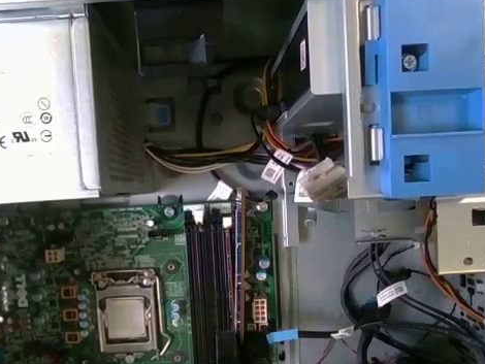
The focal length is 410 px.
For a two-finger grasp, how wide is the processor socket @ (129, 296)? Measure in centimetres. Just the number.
5.2
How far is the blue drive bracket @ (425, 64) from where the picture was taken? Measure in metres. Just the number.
0.160
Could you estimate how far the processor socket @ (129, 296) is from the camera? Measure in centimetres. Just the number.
32.0
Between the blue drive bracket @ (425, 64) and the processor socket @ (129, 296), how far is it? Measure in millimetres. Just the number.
249
